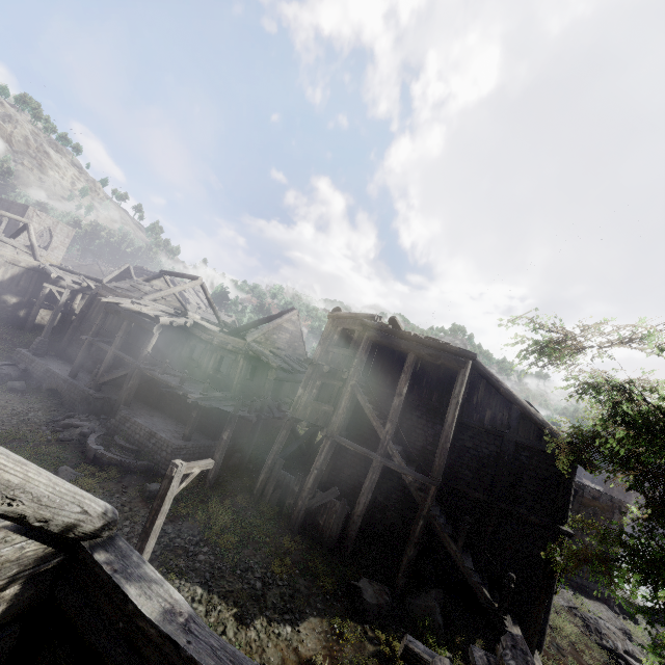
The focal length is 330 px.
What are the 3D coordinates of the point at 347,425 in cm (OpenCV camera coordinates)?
(75, 465, 1662)

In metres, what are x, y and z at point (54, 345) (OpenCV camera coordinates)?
(-22.40, 1.05, 26.80)

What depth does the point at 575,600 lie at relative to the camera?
1828 cm

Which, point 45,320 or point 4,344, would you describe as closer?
point 4,344

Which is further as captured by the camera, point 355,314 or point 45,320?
point 45,320

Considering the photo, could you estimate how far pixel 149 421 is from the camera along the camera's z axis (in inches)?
681

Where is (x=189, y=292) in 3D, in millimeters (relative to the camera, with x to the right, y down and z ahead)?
(-24573, -6880, 57188)

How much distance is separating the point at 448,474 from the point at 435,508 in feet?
6.40

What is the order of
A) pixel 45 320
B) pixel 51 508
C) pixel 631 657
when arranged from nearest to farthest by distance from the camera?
pixel 51 508
pixel 631 657
pixel 45 320

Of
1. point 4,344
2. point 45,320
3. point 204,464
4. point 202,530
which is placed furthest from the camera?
point 45,320

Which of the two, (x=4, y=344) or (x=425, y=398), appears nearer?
(x=425, y=398)

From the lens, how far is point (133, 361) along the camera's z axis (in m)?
18.2

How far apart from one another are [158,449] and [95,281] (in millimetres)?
23635

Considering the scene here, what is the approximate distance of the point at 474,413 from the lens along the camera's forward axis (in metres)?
15.6

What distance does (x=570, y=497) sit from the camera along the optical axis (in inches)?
536

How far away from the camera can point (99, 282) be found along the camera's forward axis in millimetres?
31281

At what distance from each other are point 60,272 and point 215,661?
33711 millimetres

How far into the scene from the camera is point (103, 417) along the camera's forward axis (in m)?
18.0

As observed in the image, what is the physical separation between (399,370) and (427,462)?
4.55 meters

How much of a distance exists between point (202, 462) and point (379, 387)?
10129 millimetres

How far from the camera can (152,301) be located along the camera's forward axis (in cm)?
2344

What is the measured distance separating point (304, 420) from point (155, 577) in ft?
39.2

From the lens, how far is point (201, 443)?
16.5 meters
